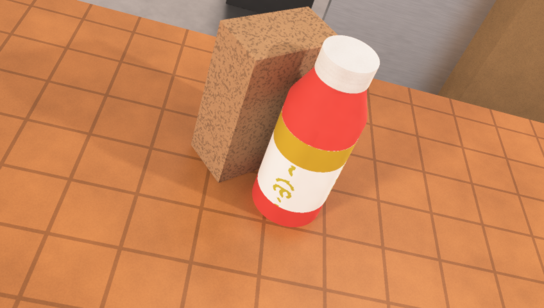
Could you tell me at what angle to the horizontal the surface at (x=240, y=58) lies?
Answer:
approx. 90 deg
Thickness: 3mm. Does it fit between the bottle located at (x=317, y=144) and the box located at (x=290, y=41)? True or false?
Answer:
true
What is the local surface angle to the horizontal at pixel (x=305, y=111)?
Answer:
approx. 67 deg
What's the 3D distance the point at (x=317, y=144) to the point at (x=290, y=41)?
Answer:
approx. 59mm
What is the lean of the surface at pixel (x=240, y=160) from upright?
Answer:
approx. 0 deg
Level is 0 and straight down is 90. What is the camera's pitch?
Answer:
approx. 44 deg
